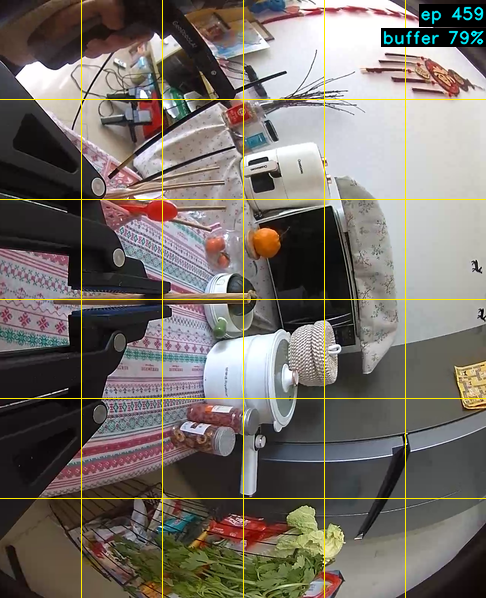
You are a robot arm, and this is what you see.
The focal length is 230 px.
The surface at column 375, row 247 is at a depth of 21 inches.
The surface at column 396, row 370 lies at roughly 26 inches from the camera.
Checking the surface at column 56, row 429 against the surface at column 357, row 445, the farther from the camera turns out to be the surface at column 357, row 445.
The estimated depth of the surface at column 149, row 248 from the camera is 17 inches.
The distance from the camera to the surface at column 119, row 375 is 13 inches.
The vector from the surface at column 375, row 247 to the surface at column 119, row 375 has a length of 27 inches.
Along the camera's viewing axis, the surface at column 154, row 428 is 14 inches out.
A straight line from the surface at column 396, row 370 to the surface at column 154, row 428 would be 33 inches long.
